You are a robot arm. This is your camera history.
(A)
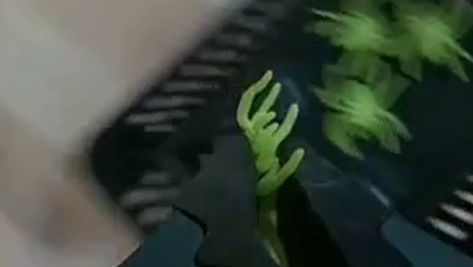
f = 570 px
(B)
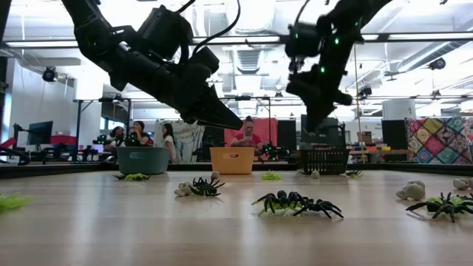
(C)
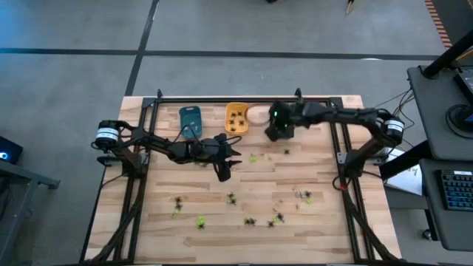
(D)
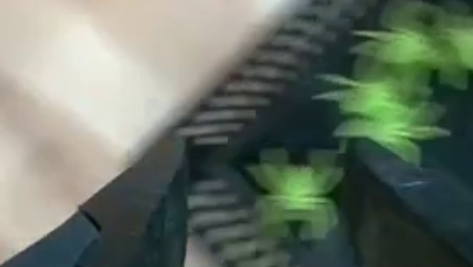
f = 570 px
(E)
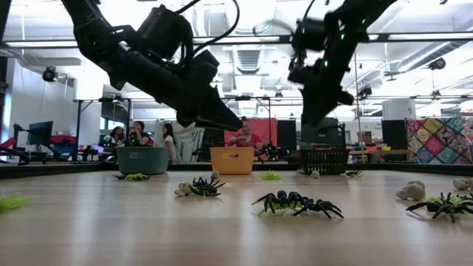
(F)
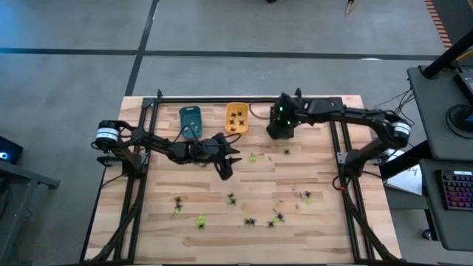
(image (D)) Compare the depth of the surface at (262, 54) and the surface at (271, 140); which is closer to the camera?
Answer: the surface at (262, 54)
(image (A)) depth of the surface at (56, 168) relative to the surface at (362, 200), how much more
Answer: about 11.9 cm
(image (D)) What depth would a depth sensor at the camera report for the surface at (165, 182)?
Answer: about 8.5 cm
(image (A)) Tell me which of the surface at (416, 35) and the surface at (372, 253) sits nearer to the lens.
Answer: the surface at (372, 253)
